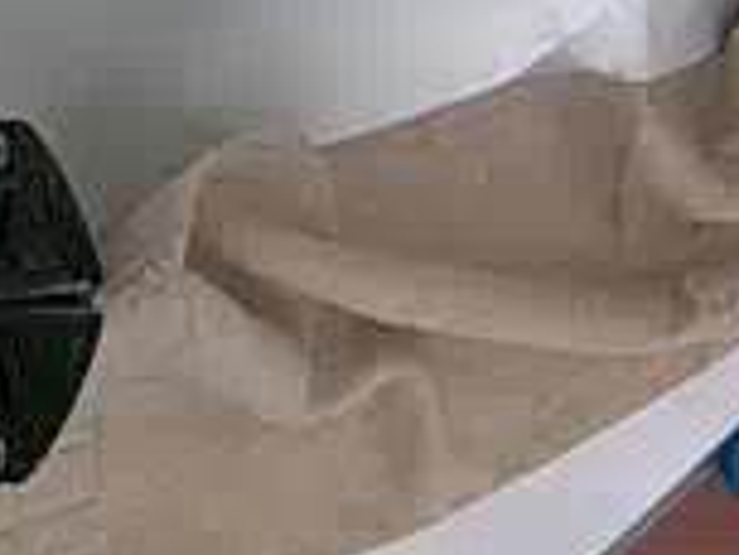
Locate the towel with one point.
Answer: <475, 277>
